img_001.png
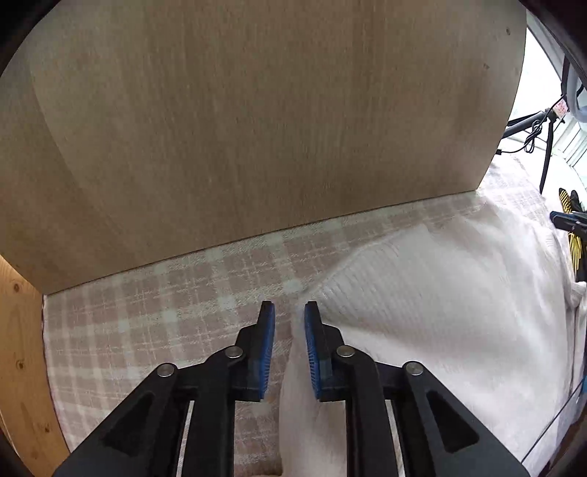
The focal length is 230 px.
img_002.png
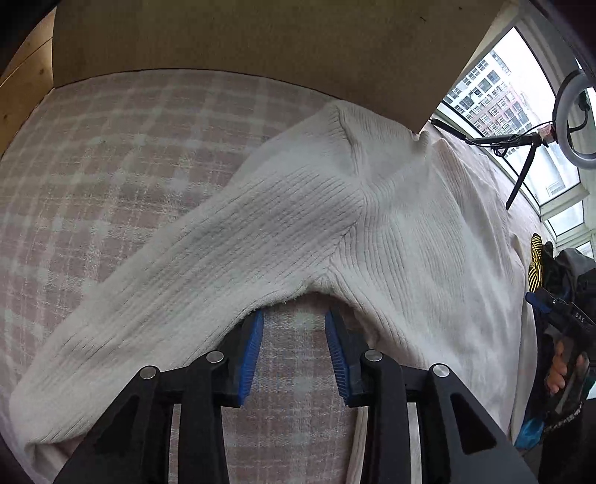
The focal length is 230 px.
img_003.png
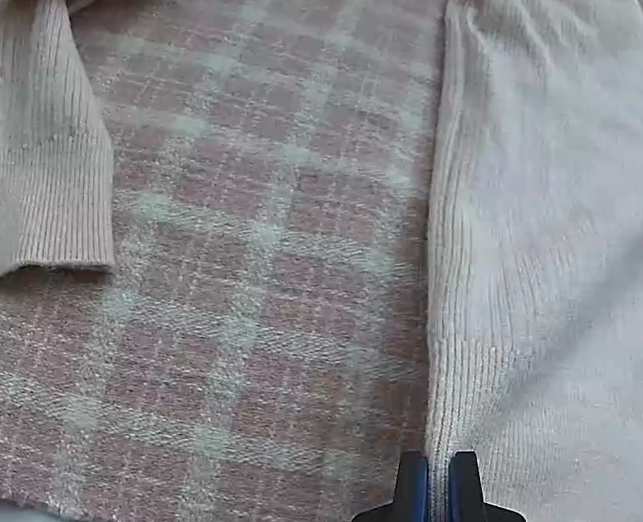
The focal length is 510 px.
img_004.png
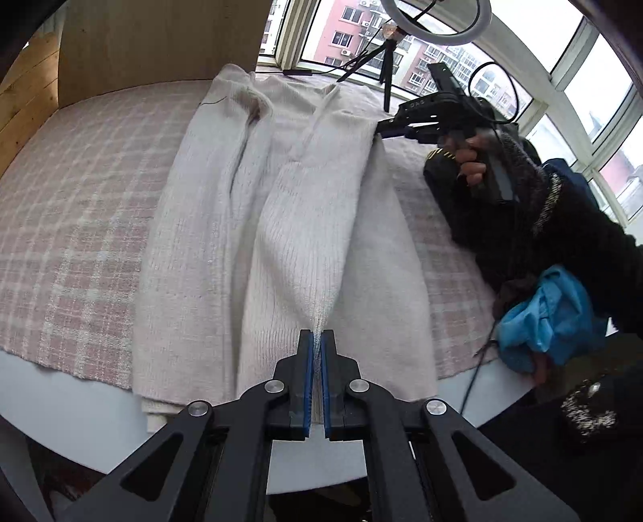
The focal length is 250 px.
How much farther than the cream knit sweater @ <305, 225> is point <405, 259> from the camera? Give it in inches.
3.2 inches
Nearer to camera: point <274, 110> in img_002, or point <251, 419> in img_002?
Point <251, 419> in img_002
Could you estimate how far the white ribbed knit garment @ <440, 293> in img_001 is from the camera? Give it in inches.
5.5 inches
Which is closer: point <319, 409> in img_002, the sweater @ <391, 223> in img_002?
Point <319, 409> in img_002
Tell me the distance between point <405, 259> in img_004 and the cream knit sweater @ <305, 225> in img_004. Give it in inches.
5.4 inches
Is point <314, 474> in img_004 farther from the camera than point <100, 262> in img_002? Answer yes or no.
Yes
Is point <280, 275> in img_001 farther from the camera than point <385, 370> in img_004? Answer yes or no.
No
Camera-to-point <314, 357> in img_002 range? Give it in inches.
5.2 inches
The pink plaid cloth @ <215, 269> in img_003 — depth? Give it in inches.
7.2 inches
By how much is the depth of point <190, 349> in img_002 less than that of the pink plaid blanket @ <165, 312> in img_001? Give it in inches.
2.0 inches
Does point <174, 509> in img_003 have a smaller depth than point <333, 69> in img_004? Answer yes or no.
Yes
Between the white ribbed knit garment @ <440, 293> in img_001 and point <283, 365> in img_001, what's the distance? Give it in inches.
5.0 inches
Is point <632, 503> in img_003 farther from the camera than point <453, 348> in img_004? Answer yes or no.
No
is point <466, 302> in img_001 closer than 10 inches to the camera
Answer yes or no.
Yes
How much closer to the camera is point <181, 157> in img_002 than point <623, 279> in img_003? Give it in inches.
2.0 inches
